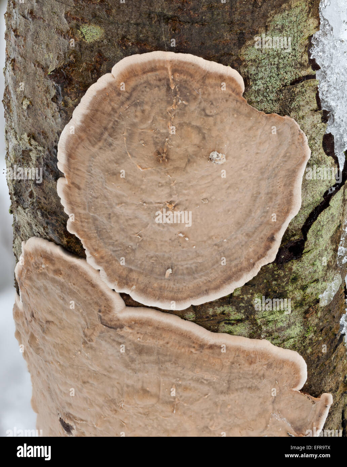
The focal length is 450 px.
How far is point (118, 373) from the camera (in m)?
0.128
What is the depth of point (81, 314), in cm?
12.7
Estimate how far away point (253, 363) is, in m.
0.128
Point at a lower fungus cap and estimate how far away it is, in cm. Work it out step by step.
Pixel: (147, 364)
Edges: (13, 314), (322, 424)
Size in pixels = √((322 - 13)² + (424 - 314)²) = 328 px
Actual size ≈ 9.5 cm
Depth = focal length × actual size / size in pixels = 450 × 9.5 / 328 = 13.0 cm
